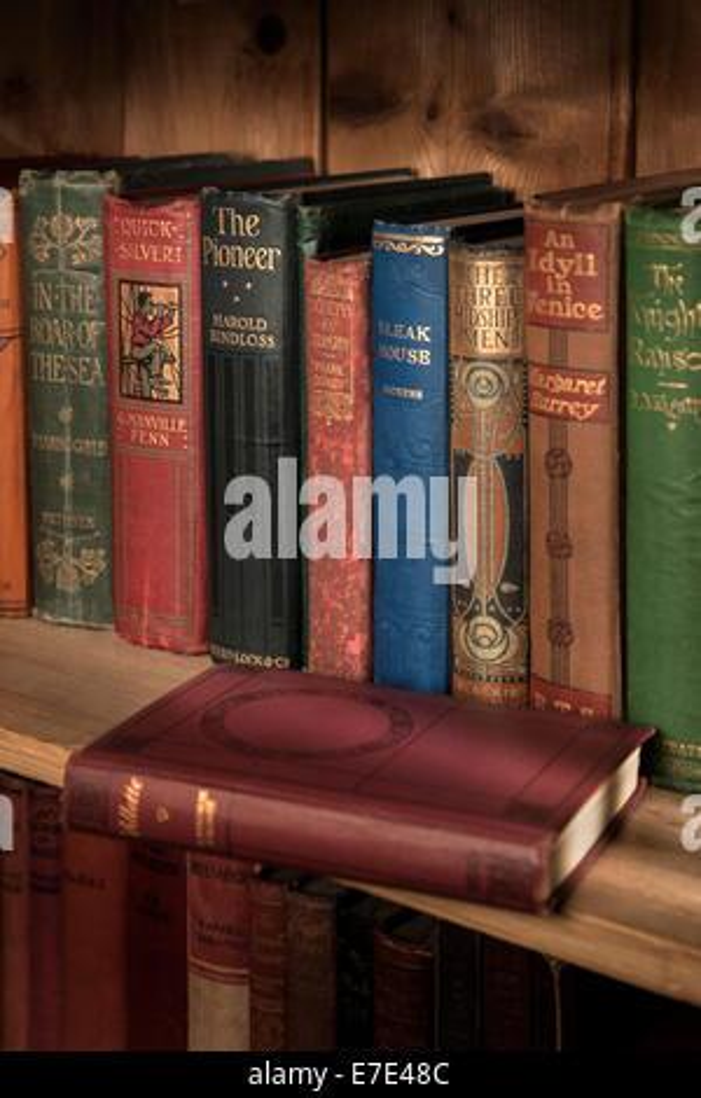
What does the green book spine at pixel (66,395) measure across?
0.032 m
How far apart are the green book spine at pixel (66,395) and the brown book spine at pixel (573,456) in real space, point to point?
0.252 m
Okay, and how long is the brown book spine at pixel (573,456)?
0.185 m
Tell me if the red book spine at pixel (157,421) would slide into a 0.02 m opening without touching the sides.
no
